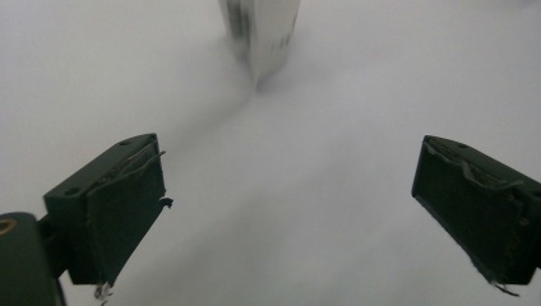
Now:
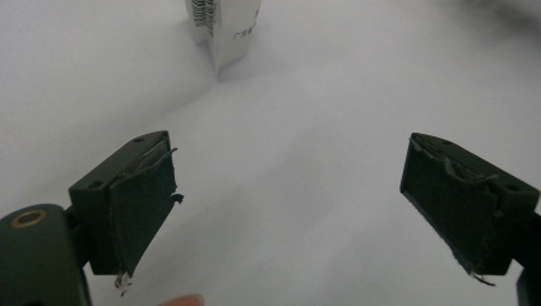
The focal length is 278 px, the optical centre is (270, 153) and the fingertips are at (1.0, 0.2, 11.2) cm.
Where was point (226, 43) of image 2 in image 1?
[263, 52]
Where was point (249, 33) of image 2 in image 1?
[287, 42]
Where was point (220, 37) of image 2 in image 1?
[256, 47]
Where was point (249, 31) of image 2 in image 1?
[287, 39]
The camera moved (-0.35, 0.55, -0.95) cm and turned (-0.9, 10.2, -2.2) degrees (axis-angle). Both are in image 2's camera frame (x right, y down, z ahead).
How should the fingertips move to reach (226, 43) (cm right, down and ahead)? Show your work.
Match in image 1: (263, 52)
Lens distortion: small
With the camera's turn undone = (263, 52) rotated by (0.9, -10.2, 2.2) degrees = (217, 44)
Disparity in x = 217 - 226 = -9 px, too small to triangulate
Depth ≈ 17.1 cm
Right of the camera = (x - centre x) · depth / focal length = (226 - 270) · 17.1 / 278 = -2.7 cm
Down from the camera = (y - centre y) · depth / focal length = (43 - 153) · 17.1 / 278 = -6.8 cm
From the fingertips = (right, down, depth) - fingertips = (-2.7, -6.8, 17.1) - (1.0, 0.2, 11.2) = (-3.7, -7.0, 5.9) cm
Between the fingers? no
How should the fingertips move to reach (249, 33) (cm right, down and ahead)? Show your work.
Match in image 1: (287, 42)
Lens distortion: small
With the camera's turn undone = (287, 42) rotated by (0.9, -10.2, 2.2) degrees = (242, 36)
Disparity in x = 242 - 249 = -7 px, too small to triangulate
Depth ≈ 18.7 cm
Right of the camera = (x - centre x) · depth / focal length = (249 - 270) · 18.7 / 278 = -1.4 cm
Down from the camera = (y - centre y) · depth / focal length = (33 - 153) · 18.7 / 278 = -8.1 cm
From the fingertips = (right, down, depth) - fingertips = (-1.4, -8.1, 18.7) - (1.0, 0.2, 11.2) = (-2.4, -8.3, 7.5) cm
Between the fingers? no
